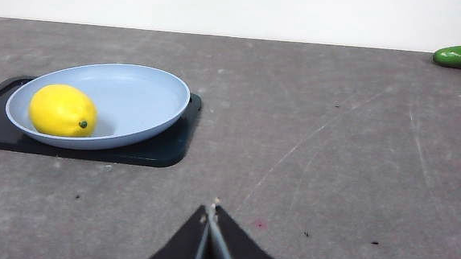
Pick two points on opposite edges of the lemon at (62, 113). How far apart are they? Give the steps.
True span ≈ 5.3 cm
Opposite edges: (62, 84), (62, 136)
Span in the image = 136 - 84 = 52 px
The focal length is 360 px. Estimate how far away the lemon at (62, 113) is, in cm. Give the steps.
Distance from the camera = focal length * true span / span in the image = 360 * 5.3 / 52 = 36.7 cm
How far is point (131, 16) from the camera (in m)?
0.747
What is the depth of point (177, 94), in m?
0.444
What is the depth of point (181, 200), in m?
0.321
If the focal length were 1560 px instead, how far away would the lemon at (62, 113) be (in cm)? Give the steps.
Distance from the camera = focal length * true span / span in the image = 1560 * 5.3 / 52 = 159.0 cm
